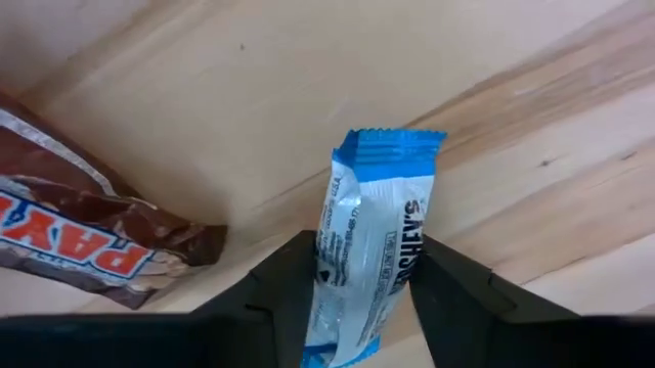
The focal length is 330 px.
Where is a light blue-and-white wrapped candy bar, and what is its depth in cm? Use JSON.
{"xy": [370, 240], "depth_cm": 8.1}
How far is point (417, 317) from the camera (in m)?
0.131
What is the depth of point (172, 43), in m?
0.075
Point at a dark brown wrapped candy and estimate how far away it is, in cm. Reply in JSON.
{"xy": [88, 240], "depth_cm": 7.7}
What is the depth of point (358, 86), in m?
0.083
